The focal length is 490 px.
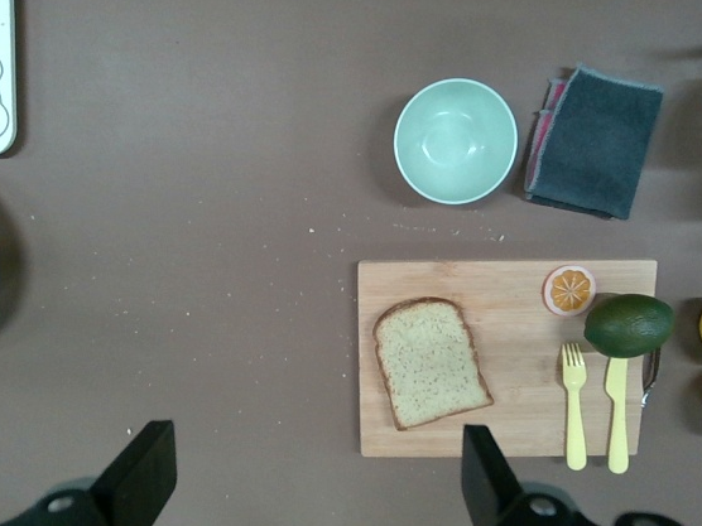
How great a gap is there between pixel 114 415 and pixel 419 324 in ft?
1.279

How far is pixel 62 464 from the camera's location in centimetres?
61.4

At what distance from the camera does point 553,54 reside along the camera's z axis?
1.654ft

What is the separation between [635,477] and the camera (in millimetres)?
591

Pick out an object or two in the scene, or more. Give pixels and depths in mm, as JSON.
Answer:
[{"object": "board", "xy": [504, 357], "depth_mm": 556}]

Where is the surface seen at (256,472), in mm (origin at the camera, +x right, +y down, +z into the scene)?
(-117, 260, 608)

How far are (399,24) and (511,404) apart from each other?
0.440m

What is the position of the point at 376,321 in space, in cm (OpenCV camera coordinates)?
(2.9, 6.5, 55.4)

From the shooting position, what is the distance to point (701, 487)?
59.0 centimetres

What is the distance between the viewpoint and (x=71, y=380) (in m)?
0.593

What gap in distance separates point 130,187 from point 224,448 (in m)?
0.331

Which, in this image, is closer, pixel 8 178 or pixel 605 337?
pixel 605 337

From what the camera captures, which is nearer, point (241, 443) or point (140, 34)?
point (140, 34)

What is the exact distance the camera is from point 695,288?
0.544 meters

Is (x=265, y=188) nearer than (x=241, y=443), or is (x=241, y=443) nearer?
(x=265, y=188)

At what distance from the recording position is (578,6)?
0.494 metres

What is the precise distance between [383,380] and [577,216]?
0.937ft

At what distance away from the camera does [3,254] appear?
566mm
